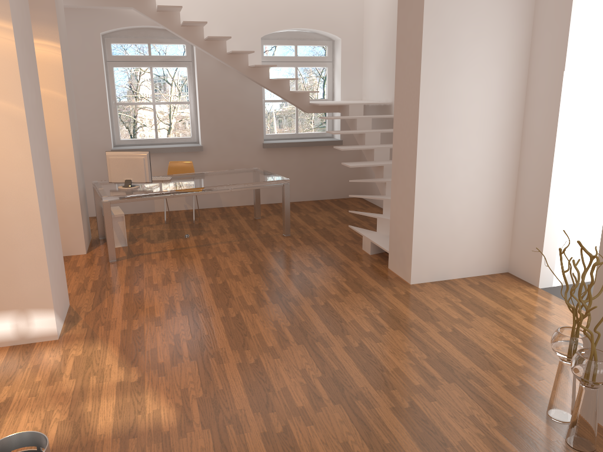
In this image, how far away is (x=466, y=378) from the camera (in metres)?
3.48

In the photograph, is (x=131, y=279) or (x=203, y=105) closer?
(x=131, y=279)

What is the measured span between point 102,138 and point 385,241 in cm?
449

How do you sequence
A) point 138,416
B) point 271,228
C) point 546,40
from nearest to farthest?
point 138,416 → point 546,40 → point 271,228

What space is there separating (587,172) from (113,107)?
6.38m

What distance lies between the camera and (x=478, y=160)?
498 cm

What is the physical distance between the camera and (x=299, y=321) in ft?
14.2

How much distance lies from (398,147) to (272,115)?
5.69 metres

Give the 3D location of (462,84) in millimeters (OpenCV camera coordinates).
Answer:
(1459, -1283, 4730)

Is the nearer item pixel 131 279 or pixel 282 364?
pixel 282 364

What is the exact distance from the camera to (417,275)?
5107 mm

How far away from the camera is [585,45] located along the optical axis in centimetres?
446

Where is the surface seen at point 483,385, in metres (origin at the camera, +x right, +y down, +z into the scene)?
(1.18, 1.04, 3.40)

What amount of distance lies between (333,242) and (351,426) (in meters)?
3.63

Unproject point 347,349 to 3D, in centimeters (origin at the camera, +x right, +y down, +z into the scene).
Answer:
(34, 92, 387)

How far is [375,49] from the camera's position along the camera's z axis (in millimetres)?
7978

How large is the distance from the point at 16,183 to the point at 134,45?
6451mm

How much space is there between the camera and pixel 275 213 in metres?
7.98

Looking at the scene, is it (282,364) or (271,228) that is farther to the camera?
(271,228)

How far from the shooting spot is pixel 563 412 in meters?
3.00

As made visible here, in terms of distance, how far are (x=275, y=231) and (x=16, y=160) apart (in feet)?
12.3

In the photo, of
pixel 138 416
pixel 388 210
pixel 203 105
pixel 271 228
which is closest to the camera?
pixel 138 416

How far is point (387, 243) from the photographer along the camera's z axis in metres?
5.81
